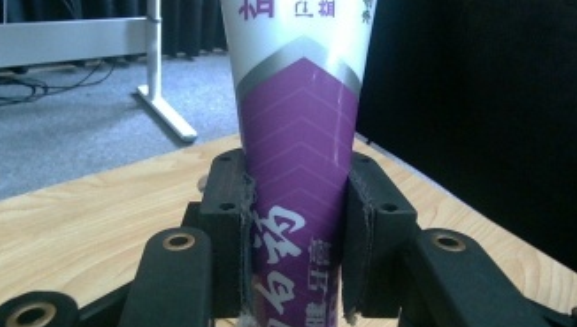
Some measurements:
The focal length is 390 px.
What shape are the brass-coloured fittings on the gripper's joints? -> Round, like rings
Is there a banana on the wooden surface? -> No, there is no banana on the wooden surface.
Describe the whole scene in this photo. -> A black gripper is holding a purple and white printed package above a light wooden surface. Behind it are a blue-grey carpet, a pale metal furniture leg and some dark cables on the left, with a large black area on the right.
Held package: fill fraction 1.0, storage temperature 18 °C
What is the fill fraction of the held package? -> The fill fraction of the held package is 1.0.
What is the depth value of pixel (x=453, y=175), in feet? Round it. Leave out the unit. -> 4
